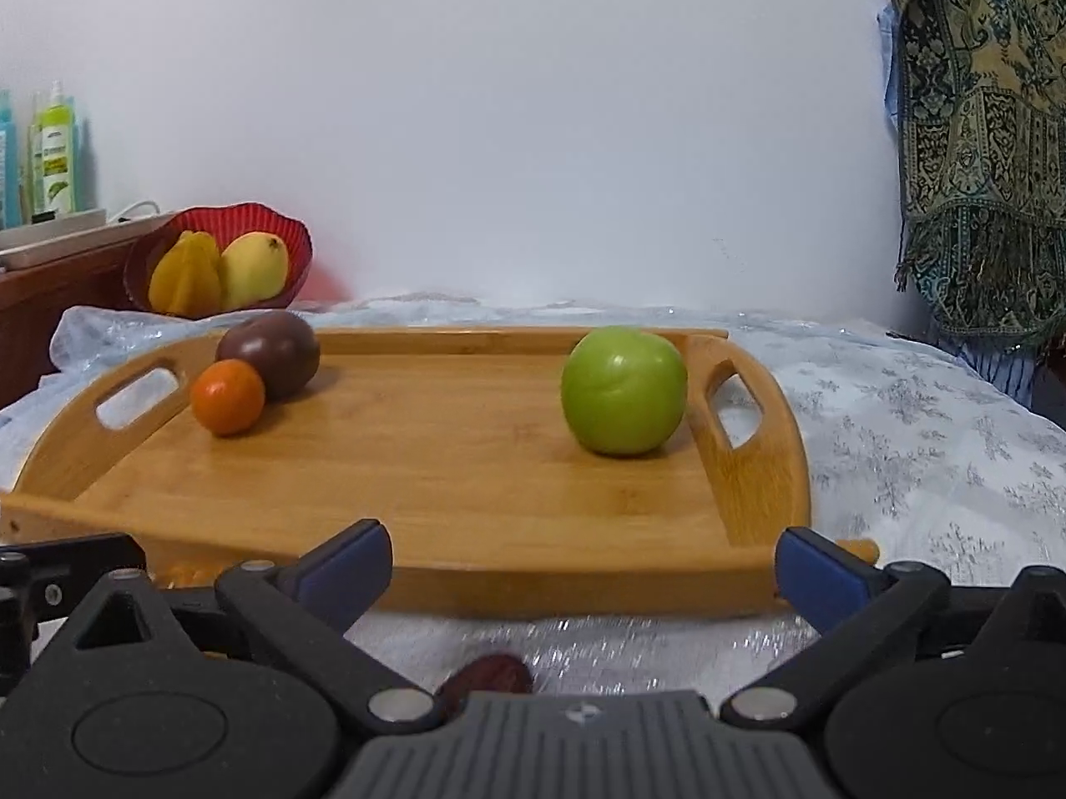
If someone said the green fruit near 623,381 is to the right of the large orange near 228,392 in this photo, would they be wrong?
no
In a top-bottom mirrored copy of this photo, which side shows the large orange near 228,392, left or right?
left
